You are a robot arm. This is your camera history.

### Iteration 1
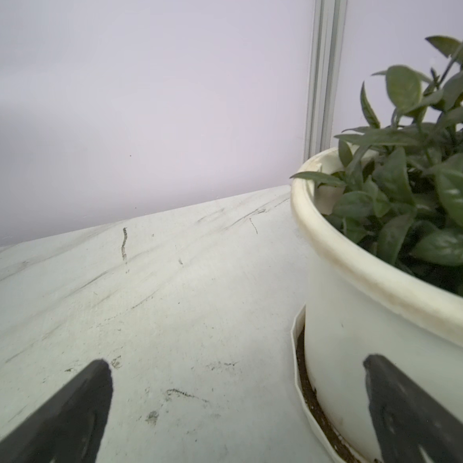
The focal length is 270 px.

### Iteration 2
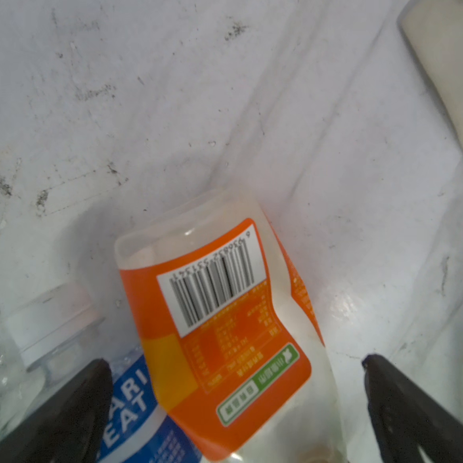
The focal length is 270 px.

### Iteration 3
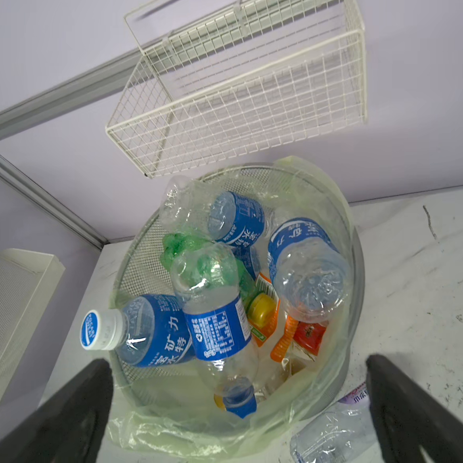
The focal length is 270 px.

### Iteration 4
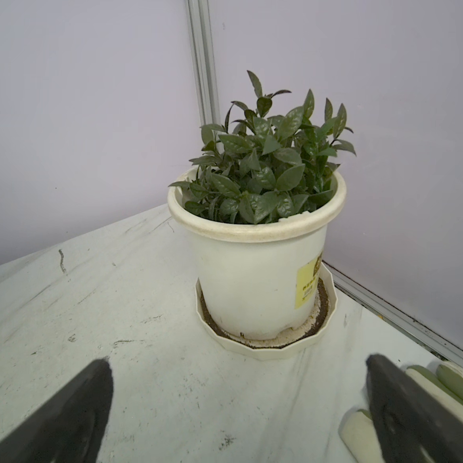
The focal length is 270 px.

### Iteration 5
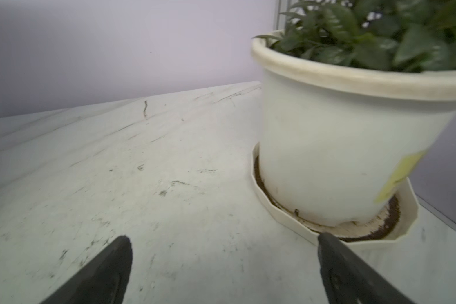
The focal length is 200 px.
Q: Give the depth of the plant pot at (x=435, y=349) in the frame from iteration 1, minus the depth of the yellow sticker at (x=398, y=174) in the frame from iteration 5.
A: -5.2 cm.
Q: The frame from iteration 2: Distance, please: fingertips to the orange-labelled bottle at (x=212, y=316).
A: 1.8 cm.
